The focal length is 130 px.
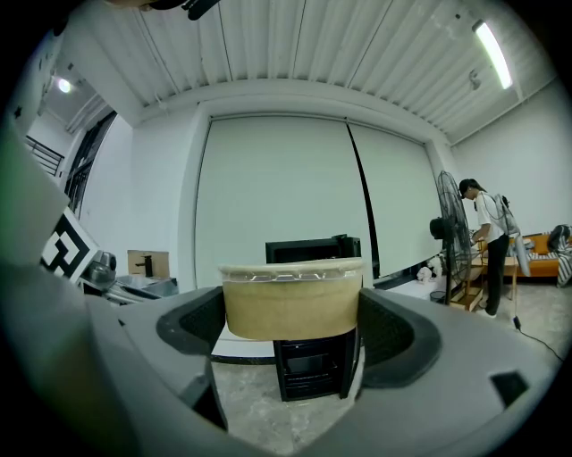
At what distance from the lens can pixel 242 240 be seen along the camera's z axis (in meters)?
1.157

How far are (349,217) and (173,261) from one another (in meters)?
1.625

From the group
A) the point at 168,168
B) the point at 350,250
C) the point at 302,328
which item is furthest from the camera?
the point at 168,168

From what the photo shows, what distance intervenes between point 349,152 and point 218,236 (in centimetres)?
167.9

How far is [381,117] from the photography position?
139.8cm

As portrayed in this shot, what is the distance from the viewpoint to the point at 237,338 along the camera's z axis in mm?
857

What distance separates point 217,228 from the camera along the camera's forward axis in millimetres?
1158

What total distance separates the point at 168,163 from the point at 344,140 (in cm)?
196.6

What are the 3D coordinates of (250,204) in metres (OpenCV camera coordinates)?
(-0.355, -0.192, 1.212)

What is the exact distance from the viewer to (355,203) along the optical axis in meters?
1.304

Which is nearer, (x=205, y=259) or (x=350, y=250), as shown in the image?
(x=350, y=250)

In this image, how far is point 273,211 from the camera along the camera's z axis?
121.7 cm

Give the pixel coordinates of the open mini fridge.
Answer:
(312, 361)

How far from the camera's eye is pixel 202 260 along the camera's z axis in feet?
3.624

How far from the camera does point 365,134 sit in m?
1.500

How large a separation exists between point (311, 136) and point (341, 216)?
997mm

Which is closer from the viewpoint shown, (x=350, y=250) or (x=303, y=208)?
(x=350, y=250)

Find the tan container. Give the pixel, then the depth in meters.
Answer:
(290, 295), 0.067 meters

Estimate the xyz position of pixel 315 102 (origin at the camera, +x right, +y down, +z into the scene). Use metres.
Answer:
(0.313, -1.499, 1.284)
